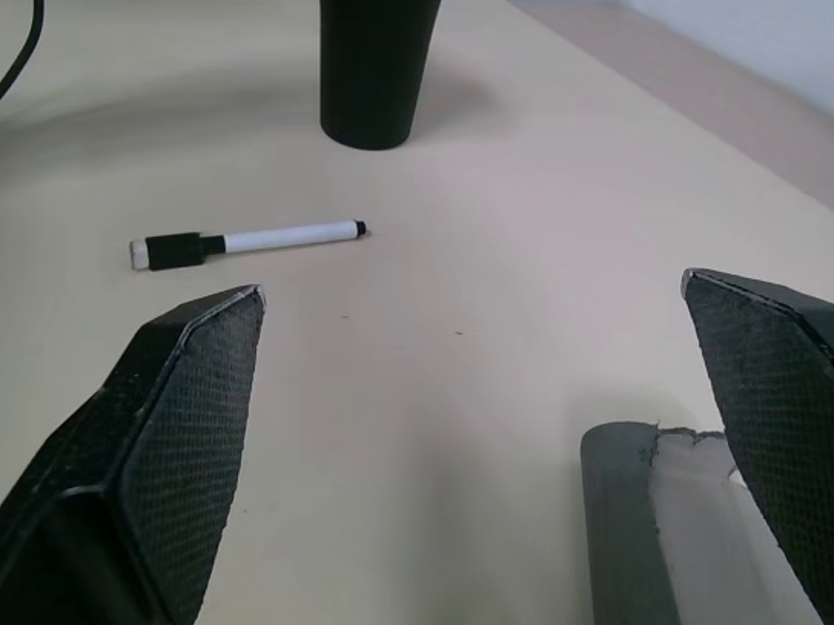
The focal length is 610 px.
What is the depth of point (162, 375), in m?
0.067
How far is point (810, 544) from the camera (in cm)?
6.9
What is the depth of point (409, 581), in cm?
17.5
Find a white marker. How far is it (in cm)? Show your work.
Position in the image: (178, 251)
Endpoints: (130, 256), (366, 227)
Span in the image = √((366 − 130)² + (256 − 227)²) = 238 px
Actual span ≈ 11.0 cm
Distance from the camera = focal length × actual span ÷ span in the image = 610 × 11.0 ÷ 238 = 28.2 cm
